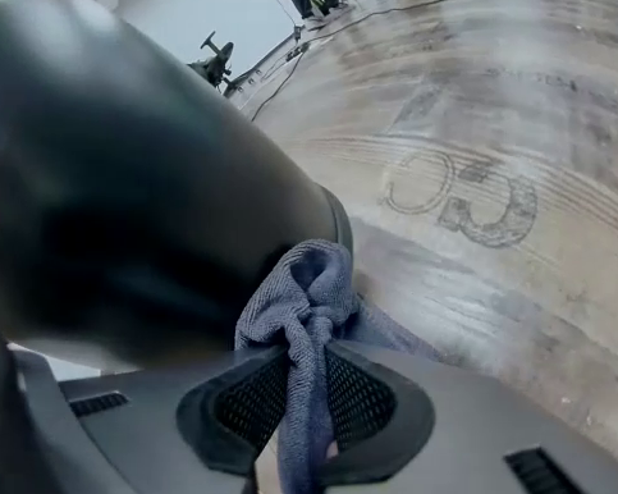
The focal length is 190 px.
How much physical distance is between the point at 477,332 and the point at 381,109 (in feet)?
0.780

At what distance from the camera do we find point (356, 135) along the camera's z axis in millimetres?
203

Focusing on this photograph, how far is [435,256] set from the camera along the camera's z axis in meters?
0.107

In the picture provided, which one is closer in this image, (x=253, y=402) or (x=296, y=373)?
(x=253, y=402)

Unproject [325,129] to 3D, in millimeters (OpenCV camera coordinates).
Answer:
(23, -165, 249)

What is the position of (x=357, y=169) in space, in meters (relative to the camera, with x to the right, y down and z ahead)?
(0.047, -0.076, 0.179)

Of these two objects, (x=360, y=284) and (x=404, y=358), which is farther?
(x=360, y=284)

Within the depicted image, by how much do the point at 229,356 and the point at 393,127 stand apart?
232mm

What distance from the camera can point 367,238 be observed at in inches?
5.63

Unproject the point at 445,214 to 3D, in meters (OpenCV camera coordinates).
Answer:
(0.090, -0.022, 0.112)

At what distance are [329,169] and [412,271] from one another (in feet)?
0.472

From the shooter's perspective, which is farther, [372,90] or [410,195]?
[372,90]

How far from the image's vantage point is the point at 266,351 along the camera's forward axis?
0.293 ft

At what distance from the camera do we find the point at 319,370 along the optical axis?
0.096 m

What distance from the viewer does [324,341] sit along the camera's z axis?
0.098 m

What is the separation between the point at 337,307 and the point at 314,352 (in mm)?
29

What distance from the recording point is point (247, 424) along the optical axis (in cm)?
6.2

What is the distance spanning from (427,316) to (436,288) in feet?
0.057

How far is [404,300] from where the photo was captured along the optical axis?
10.9 cm

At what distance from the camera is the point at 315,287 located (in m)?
0.108

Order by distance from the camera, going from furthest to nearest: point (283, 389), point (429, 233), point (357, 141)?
point (357, 141) > point (429, 233) > point (283, 389)

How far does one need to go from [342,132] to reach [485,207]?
18.7 cm

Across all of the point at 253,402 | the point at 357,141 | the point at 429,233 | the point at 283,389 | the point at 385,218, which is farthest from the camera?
the point at 357,141
